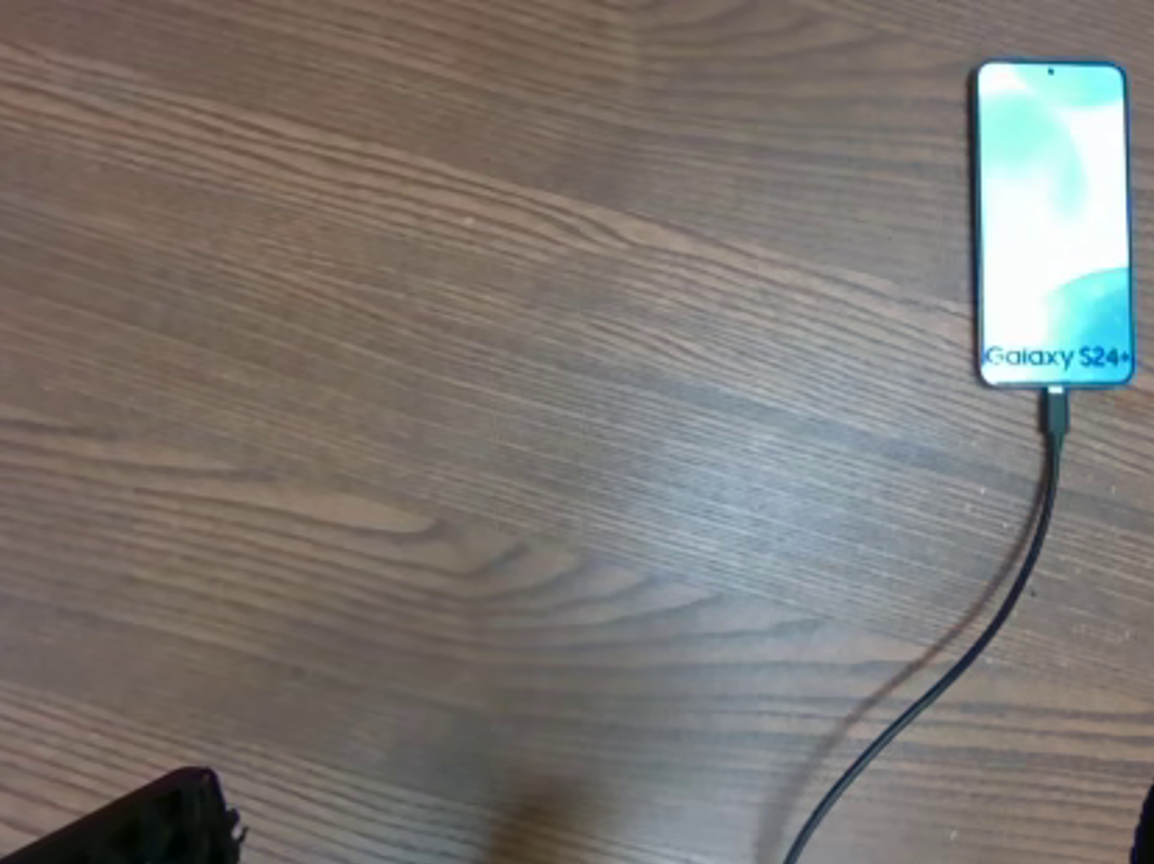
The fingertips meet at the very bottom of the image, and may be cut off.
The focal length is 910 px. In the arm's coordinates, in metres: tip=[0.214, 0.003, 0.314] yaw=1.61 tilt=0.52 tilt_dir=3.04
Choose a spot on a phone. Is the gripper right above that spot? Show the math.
Phone: pixel (1049, 107)
Spot straight below the gripper: (613, 617)
Gap right in the picture ≈ 0.205 m
Gap up in the picture ≈ 0.242 m
Picture right, in the arm's axes = (cos(yaw), sin(yaw)) = (cos(1.61), sin(1.61)) = (-0.039, 0.999)
Picture up, in the arm's axes = (-sin(yaw), cos(yaw)) = (-0.999, -0.039)
Move = gap right * picture right + gap up * picture up = 0.205 * (-0.039, 0.999) + 0.242 * (-0.999, -0.039) = (-0.250, 0.195) m
Target = tip + move = (0.214, 0.003) + (-0.250, 0.195) = (-0.036, 0.198) m
Length of the move = sqrt((-0.250)^2 + 0.195^2) = 0.317 m
Lined up (within 0.02 m)? 0.317 >= 0.02, so no
